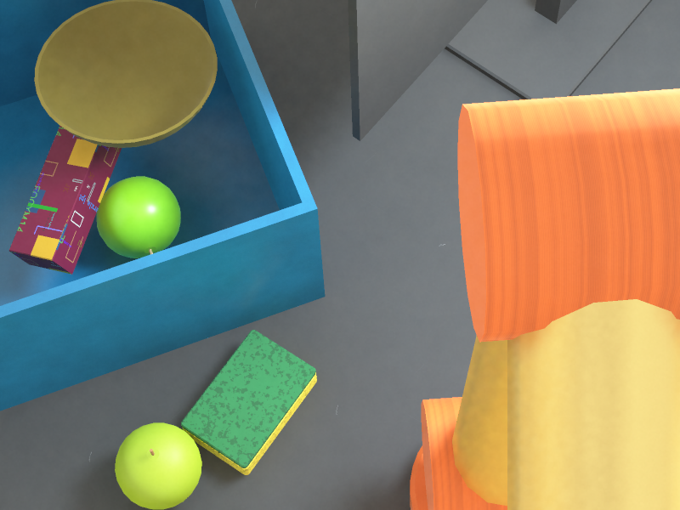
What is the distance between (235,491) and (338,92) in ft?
1.292

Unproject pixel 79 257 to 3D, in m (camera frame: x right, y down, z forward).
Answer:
(-0.232, 0.003, 1.299)

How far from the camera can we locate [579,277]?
58.8 centimetres

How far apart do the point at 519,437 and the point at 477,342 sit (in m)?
0.193

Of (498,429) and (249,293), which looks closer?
(498,429)

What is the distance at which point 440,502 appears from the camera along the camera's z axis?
3.478 feet

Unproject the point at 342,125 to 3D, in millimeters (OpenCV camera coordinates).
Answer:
(2, -120, 1353)

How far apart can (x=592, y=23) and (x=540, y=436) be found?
83.6cm

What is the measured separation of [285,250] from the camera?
3.838 feet

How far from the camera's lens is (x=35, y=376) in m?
1.208

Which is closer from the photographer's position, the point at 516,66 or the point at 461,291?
the point at 461,291

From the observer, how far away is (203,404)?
3.978 feet

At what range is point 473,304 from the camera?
0.645 meters

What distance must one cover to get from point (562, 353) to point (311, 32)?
33.10 inches

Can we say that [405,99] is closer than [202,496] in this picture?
No

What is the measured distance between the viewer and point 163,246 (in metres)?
1.267

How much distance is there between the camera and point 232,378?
1222 mm
